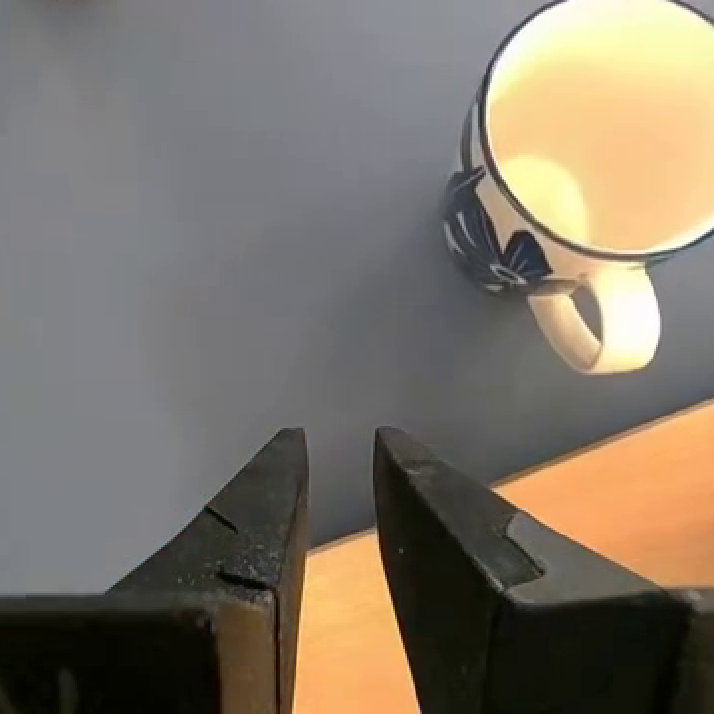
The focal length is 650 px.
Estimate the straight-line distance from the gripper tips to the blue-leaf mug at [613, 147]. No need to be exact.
20 cm
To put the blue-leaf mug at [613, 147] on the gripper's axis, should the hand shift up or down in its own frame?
up
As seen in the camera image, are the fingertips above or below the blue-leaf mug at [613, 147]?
below
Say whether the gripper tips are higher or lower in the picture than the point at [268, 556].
higher
